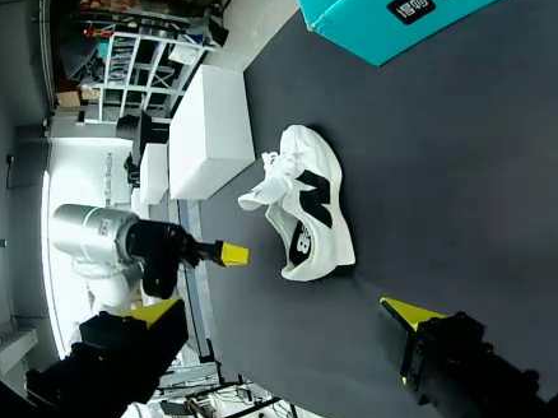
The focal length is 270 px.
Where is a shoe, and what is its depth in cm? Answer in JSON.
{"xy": [298, 191], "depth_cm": 43.3}
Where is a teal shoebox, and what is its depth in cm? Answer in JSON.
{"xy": [356, 19], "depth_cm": 27.8}
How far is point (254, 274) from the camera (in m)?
0.716
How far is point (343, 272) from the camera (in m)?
0.461
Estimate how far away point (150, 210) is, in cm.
213.7
